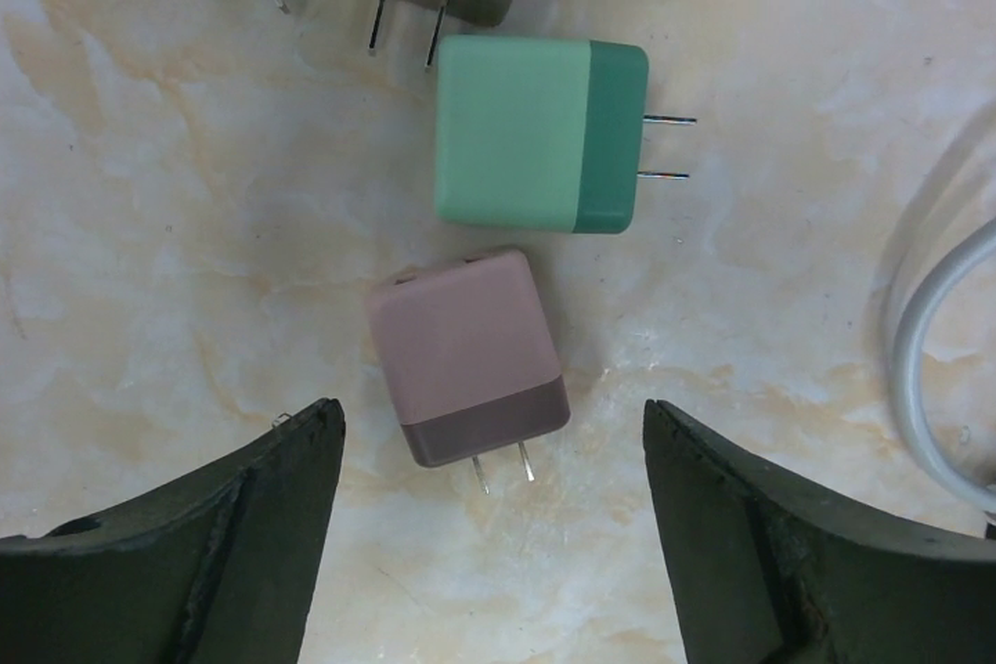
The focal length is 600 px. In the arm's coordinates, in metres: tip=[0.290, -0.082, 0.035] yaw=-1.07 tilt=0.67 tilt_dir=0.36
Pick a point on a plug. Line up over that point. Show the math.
Plug: pixel (542, 97)
Where the gripper would land: (489, 409)
Error right in the picture ≈ 0.010 m
Error up in the picture ≈ 0.072 m
Picture right, in the arm's axes = (cos(yaw), sin(yaw)) = (cos(-1.07), sin(-1.07)) = (0.480, -0.877)
Picture up, in the arm's axes = (-sin(yaw), cos(yaw)) = (0.877, 0.480)
Move = error right × picture right + error up × picture up = 0.010 × (0.480, -0.877) + 0.072 × (0.877, 0.480) = (0.068, 0.026) m
New position = tip + move = (0.290, -0.082) + (0.068, 0.026) = (0.358, -0.056) m
Distance to move = √(0.068² + 0.026²) = 0.073 m
Already lined up (within 0.02 m)? 0.073 ≥ 0.02, so no
